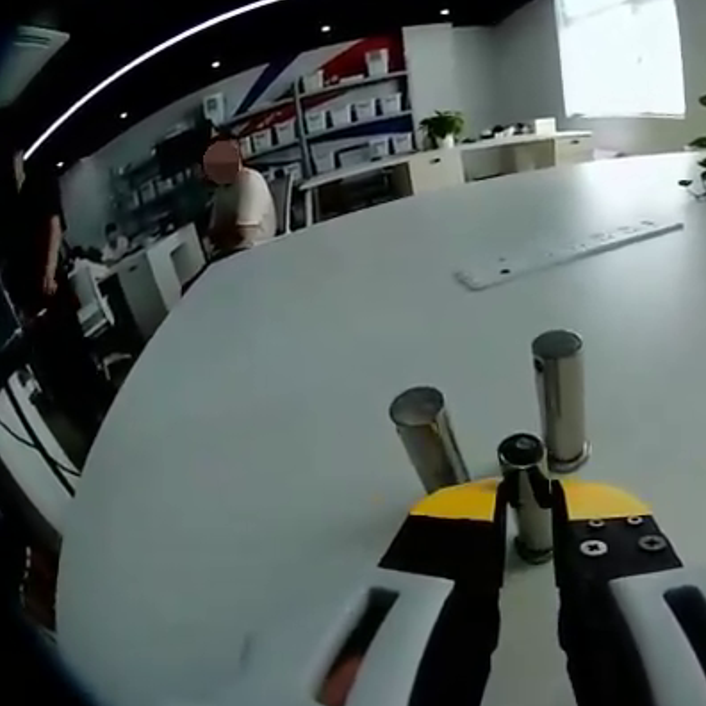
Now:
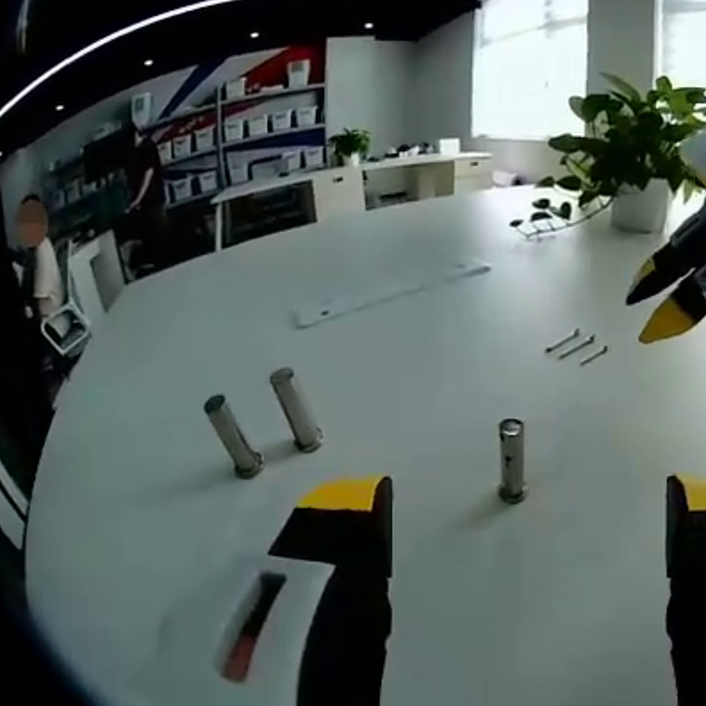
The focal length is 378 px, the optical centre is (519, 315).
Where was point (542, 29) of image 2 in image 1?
[627, 4]
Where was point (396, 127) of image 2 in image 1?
[485, 110]
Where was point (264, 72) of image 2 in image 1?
[341, 63]
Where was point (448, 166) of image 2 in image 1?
[547, 145]
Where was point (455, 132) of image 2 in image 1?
[549, 112]
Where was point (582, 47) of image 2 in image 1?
[671, 19]
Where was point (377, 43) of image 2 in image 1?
[454, 30]
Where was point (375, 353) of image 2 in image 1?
[606, 318]
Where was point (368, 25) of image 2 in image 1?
[444, 12]
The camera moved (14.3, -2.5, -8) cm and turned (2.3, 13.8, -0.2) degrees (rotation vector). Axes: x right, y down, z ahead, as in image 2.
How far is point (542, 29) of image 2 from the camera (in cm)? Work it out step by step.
Same point in image 1: (627, 4)
Lens distortion: too large to triangulate
Depth by eye ~ 285.6 cm
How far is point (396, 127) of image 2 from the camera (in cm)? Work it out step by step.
Same point in image 1: (485, 110)
Lens distortion: too large to triangulate
Depth by eye ~ 493.0 cm
